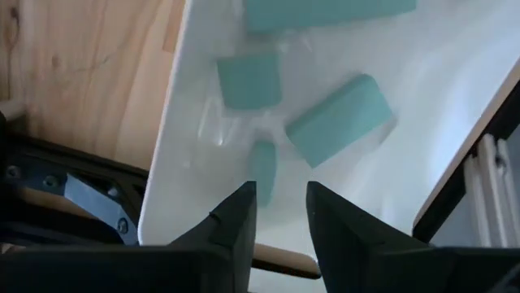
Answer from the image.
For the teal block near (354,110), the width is 3cm.
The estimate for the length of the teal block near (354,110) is 6cm.
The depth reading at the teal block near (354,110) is 17cm.
